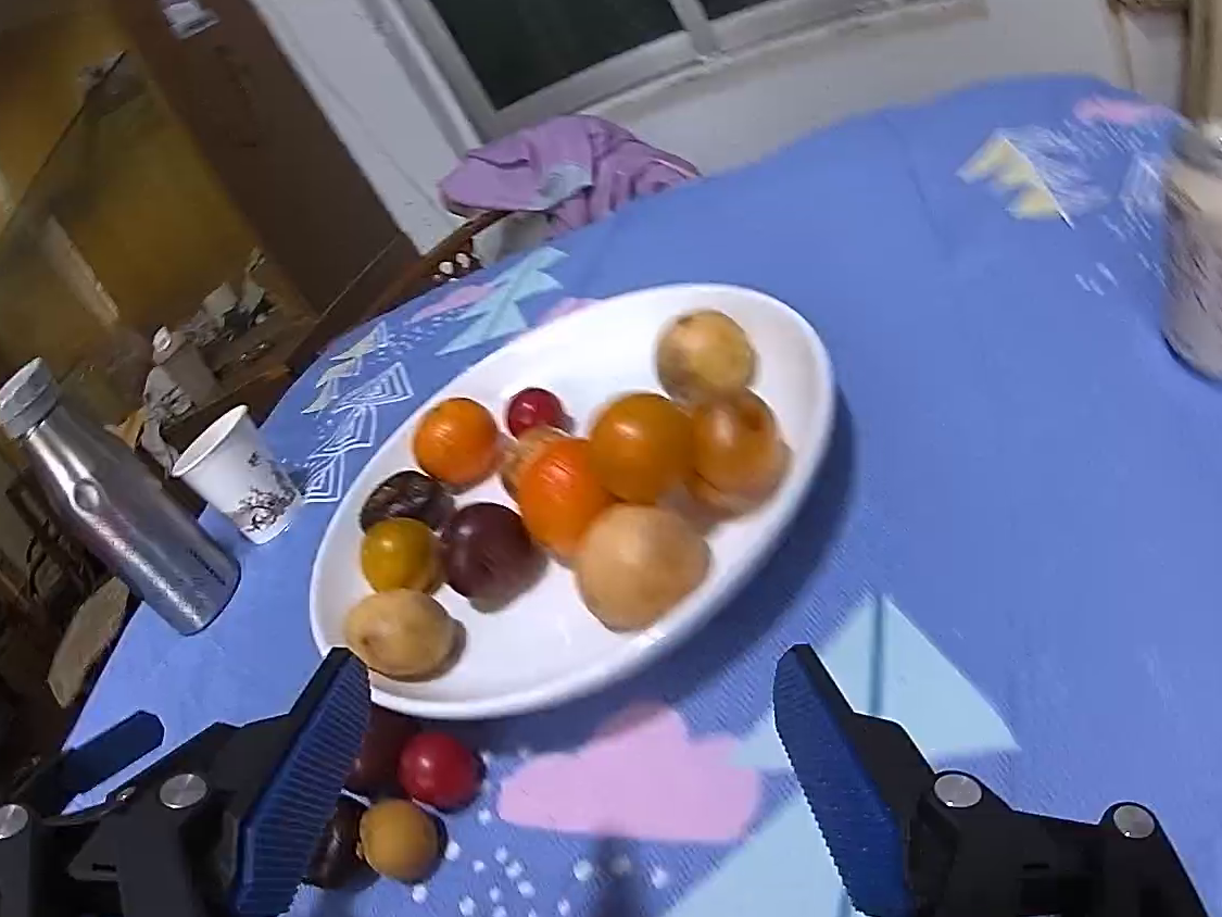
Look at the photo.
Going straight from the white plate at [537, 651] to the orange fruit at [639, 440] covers 8.9 centimetres.
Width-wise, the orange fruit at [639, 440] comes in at 3.4 centimetres.
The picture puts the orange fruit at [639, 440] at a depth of 22.1 centimetres.
